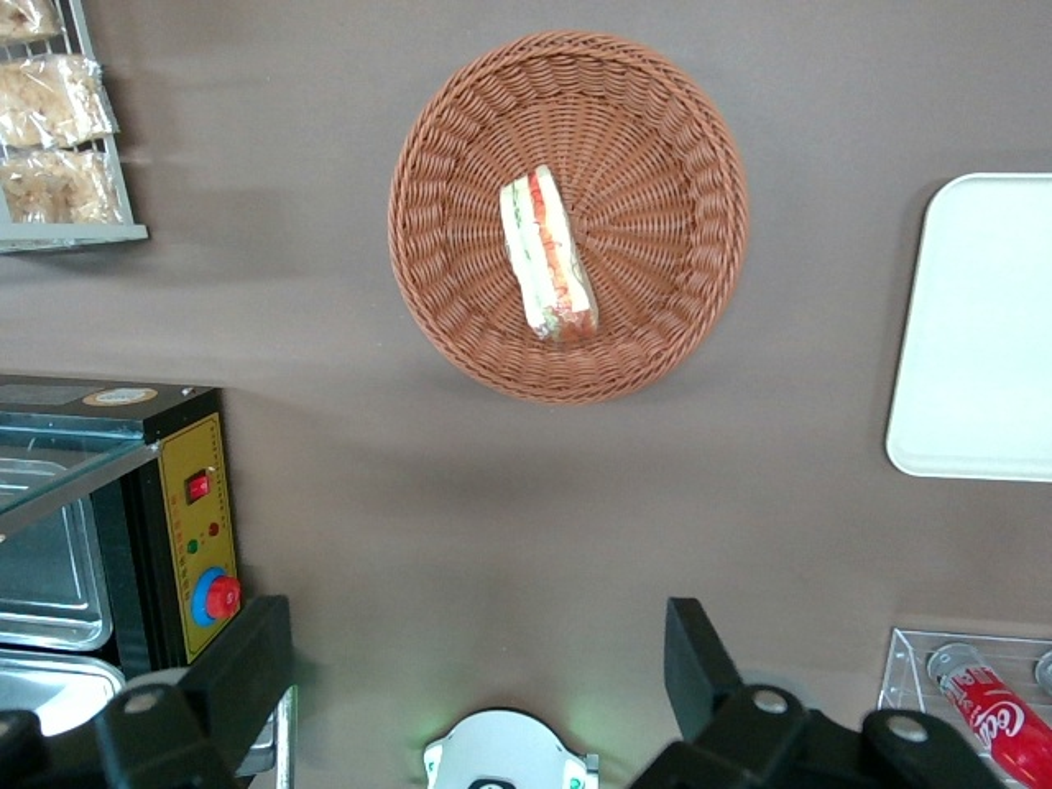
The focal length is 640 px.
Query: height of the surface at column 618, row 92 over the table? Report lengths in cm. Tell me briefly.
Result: Its height is 2.2 centimeters.
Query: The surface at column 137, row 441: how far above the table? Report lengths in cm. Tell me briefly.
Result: It's 12.4 centimeters up.
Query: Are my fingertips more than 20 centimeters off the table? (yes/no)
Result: yes
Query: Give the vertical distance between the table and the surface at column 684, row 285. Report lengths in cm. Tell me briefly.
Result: Its height is 2.1 centimeters.
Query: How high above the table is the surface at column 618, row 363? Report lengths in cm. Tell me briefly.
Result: It's 3.3 centimeters up.
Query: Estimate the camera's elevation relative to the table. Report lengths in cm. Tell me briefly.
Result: The camera is at 59.4 centimeters.
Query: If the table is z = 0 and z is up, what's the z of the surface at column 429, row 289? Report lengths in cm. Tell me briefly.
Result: It's 4.0 centimeters up.
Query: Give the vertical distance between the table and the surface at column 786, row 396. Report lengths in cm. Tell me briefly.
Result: Its height is 0.0 centimeters.
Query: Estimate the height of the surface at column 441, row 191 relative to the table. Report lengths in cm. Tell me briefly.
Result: It's 1.9 centimeters up.
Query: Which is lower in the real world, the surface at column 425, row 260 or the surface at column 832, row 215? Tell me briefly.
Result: It's the surface at column 832, row 215.
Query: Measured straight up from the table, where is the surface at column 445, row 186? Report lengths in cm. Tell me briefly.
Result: Its height is 1.7 centimeters.
